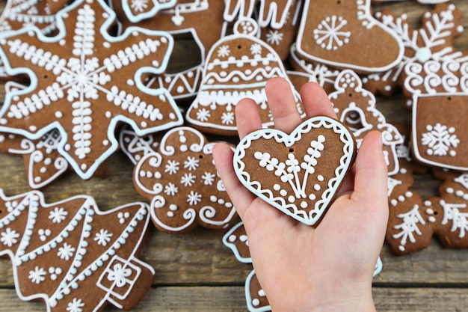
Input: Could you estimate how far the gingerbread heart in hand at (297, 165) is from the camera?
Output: Roughly 37.0 centimetres
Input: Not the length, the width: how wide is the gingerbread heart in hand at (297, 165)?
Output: Roughly 7.4 centimetres
